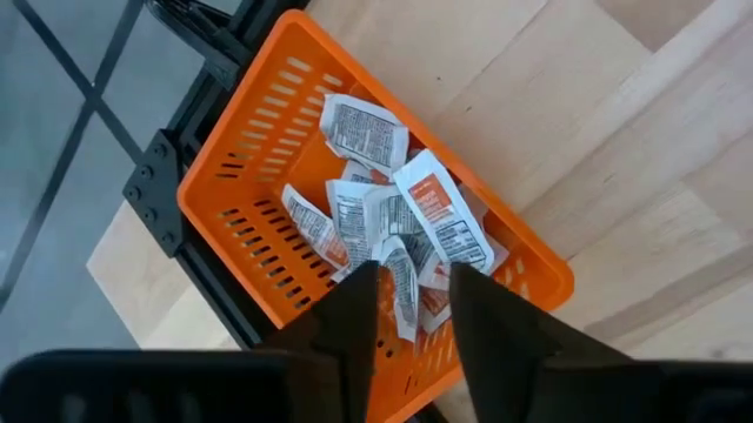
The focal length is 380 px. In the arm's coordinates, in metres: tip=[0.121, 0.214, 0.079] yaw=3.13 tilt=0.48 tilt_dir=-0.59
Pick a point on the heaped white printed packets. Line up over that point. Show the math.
Heaped white printed packets: at (388, 223)
Where the gripper would land: (459, 246)
Gap right in the picture ≈ -0.038 m
Gap up in the picture ≈ 0.007 m
Picture right, in the arm's axes = (cos(yaw), sin(yaw)) = (cos(3.13), sin(3.13)) = (-1.000, 0.012)
Picture up, in the arm's axes = (-sin(yaw), cos(yaw)) = (-0.012, -1.000)
Move = gap right × picture right + gap up × picture up = -0.038 × (-1.000, 0.012) + 0.007 × (-0.012, -1.000) = (0.038, -0.007) m
New position = tip + move = (0.121, 0.214) + (0.038, -0.007) = (0.159, 0.207) m
Length of the move = √(0.038² + (-0.007)²) = 0.039 m
Lined up already (within 0.02 m)? 0.039 ≥ 0.02, so no
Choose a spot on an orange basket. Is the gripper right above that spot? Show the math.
Orange basket: at (254, 176)
Where the gripper would land: (459, 246)
Gap right in the picture ≈ -0.117 m
Gap up in the picture ≈ 0.031 m
Picture right, in the arm's axes = (cos(yaw), sin(yaw)) = (cos(3.13), sin(3.13)) = (-1.000, 0.012)
Picture up, in the arm's axes = (-sin(yaw), cos(yaw)) = (-0.012, -1.000)
Move = gap right × picture right + gap up × picture up = -0.117 × (-1.000, 0.012) + 0.031 × (-0.012, -1.000) = (0.117, -0.032) m
New position = tip + move = (0.121, 0.214) + (0.117, -0.032) = (0.238, 0.182) m
Length of the move = √(0.117² + (-0.032)²) = 0.121 m
Lined up (within 0.02 m)? 0.121 ≥ 0.02, so no
